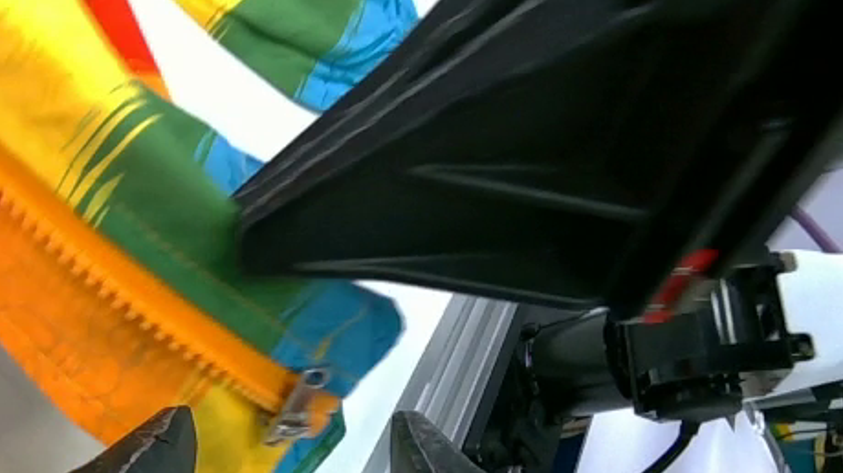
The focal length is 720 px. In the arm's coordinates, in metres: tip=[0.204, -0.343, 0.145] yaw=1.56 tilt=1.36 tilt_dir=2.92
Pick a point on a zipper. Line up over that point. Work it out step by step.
Zipper: at (295, 402)
Where the gripper would land: (235, 441)
Offset right in the image ≈ 0.008 m
Offset up in the image ≈ 0.008 m
Image right, in the arm's axes = (cos(yaw), sin(yaw)) = (cos(1.56), sin(1.56)) = (0.011, 1.000)
Image up, in the arm's axes = (-sin(yaw), cos(yaw)) = (-1.000, 0.011)
Move = offset right × image right + offset up × image up = 0.008 × (0.011, 1.000) + 0.008 × (-1.000, 0.011) = (-0.008, 0.008) m
New position = tip + move = (0.204, -0.343) + (-0.008, 0.008) = (0.196, -0.335) m
Distance to move = √((-0.008)² + 0.008²) = 0.011 m
Lined up before moving (within 0.02 m)? 0.011 < 0.02, so yes
